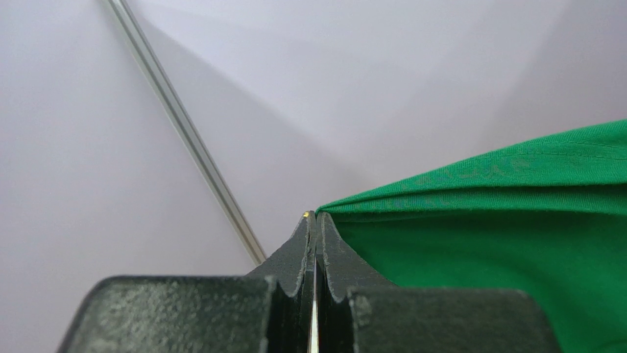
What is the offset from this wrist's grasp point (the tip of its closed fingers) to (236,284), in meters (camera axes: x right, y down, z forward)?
(-0.008, -0.008, -0.115)

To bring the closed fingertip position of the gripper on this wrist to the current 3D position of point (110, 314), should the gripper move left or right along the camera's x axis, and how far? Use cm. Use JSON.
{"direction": "left", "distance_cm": 2.0}

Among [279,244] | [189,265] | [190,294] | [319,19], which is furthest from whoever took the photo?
[279,244]

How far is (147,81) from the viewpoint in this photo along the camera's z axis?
655 millimetres

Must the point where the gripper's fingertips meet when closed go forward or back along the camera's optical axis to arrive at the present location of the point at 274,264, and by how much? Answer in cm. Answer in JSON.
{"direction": "back", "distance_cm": 6.4}

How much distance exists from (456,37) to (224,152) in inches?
22.55

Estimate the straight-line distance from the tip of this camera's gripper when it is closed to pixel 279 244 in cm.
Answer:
74.9

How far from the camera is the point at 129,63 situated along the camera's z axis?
24.78 inches

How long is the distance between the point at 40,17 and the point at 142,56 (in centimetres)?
15.9

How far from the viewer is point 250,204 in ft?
2.68

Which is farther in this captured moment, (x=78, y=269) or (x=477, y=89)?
(x=477, y=89)

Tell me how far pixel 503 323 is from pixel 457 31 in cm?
76.0

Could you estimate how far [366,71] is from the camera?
689 millimetres

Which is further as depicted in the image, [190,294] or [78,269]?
[78,269]

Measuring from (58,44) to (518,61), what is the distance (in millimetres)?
895

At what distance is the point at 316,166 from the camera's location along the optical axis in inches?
30.58

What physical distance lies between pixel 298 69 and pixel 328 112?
11.3 cm

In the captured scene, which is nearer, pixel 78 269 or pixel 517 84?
pixel 78 269

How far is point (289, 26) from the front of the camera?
2.131 ft

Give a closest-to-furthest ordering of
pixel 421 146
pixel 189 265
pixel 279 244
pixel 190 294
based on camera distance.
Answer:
pixel 190 294
pixel 189 265
pixel 421 146
pixel 279 244

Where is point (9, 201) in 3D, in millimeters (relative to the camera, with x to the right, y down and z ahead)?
(-477, 33, 486)

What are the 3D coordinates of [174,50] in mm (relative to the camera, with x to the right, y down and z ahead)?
(-301, -271, 662)

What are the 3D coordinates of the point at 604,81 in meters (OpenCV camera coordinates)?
(0.642, -0.220, 0.705)

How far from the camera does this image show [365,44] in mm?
667

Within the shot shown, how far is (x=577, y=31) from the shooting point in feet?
2.17

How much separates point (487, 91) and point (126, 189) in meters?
0.79

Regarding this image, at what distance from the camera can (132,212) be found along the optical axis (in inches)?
24.30
